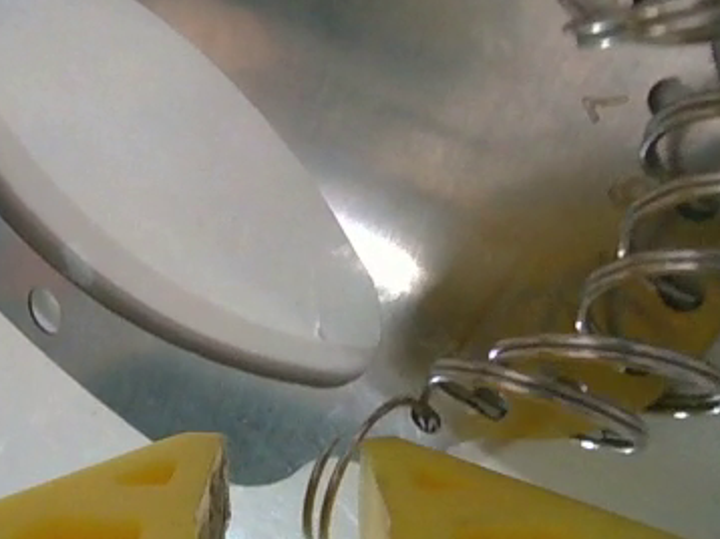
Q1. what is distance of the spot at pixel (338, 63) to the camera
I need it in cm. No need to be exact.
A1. Approximately 10 cm

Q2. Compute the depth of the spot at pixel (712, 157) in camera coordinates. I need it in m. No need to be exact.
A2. Approximately 0.08 m

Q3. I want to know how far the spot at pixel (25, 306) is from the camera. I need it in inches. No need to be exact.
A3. Approximately 6 in

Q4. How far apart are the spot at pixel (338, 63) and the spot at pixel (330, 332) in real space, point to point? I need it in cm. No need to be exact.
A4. Approximately 4 cm

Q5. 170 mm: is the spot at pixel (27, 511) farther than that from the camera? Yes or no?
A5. No

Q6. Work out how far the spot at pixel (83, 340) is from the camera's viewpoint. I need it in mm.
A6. Approximately 143 mm

